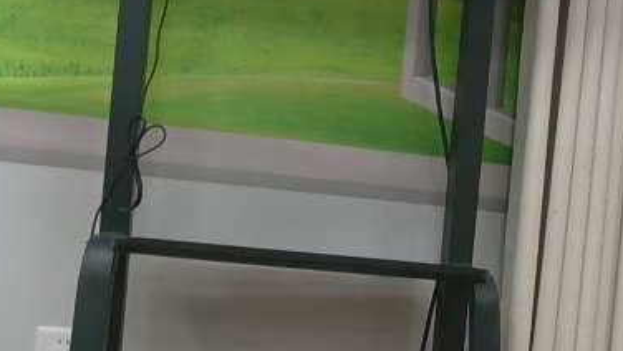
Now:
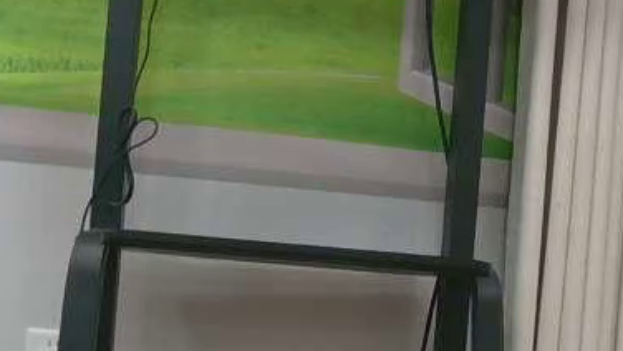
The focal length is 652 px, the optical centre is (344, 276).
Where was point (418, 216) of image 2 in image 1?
[418, 219]
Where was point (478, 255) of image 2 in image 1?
[476, 260]
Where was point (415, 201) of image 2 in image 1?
[415, 205]
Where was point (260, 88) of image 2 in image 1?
[266, 93]
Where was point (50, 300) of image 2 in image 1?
[60, 299]
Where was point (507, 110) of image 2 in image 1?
[508, 116]
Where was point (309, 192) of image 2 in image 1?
[312, 196]
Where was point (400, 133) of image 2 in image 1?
[402, 138]
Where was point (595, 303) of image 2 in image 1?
[590, 308]
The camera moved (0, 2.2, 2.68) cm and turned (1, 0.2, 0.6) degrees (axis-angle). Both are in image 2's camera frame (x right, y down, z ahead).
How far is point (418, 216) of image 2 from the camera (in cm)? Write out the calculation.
Same point in image 1: (418, 219)
Lens distortion: small
With the camera's turn undone = (418, 219) rotated by (-1, -0.2, -0.6) degrees = (415, 230)
Disparity in y = 230 - 216 = 14 px
Pixels from centre = 230 - 276 = -46 px
Depth = (focal length * move down - pixels from centre * move ahead) / disparity = (652 * 2.2 - (-46) * 2.68) / 14 = (1434.4 - (-123.28)) / 14 = 1557.68 / 14 = 111.3 cm
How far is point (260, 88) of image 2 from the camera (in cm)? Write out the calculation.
Same point in image 1: (266, 93)
Lens distortion: small
With the camera's turn undone = (266, 93) rotated by (-1, -0.2, -0.6) degrees = (262, 106)
Disparity in y = 106 - 88 = 18 px
Pixels from centre = 106 - 276 = -170 px
Depth = (focal length * move down - pixels from centre * move ahead) / disparity = (652 * 2.2 - (-170) * 2.68) / 18 = (1434.4 - (-455.6)) / 18 = 1890 / 18 = 105.0 cm
